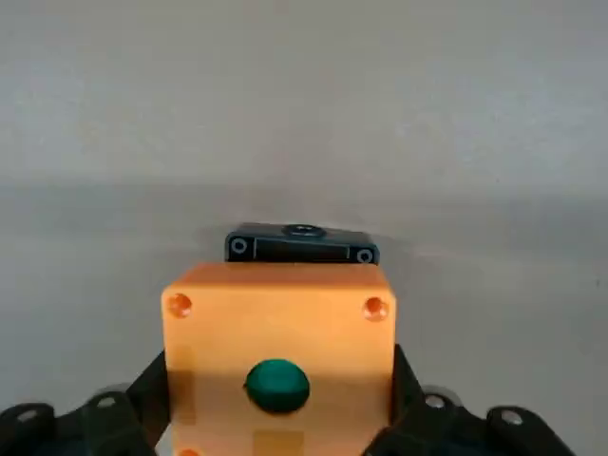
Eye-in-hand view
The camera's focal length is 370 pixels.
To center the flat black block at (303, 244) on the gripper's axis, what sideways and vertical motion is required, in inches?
0.3 in to the right; 1.7 in up.
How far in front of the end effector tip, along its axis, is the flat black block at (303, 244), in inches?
Roughly 0.6 in.
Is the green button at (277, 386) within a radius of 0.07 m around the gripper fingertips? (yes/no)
Yes.
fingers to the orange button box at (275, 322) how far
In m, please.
Roughly 0.040 m.
